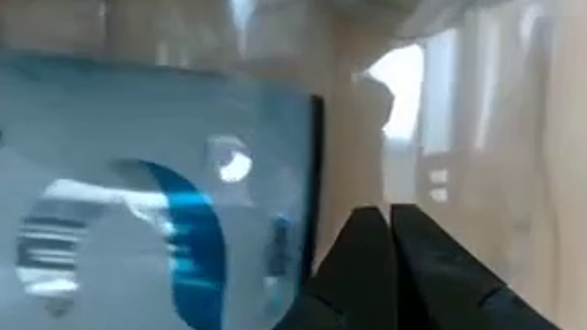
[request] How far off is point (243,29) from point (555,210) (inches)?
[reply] I'd say 3.6in.
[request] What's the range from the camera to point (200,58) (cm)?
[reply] The camera is 16.1cm from point (200,58).
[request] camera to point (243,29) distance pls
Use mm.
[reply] I'd say 161mm.
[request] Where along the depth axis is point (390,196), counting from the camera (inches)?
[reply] That's 6.5in.
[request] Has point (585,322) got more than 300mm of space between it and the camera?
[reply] No.
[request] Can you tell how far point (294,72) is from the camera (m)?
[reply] I'd say 0.162m.
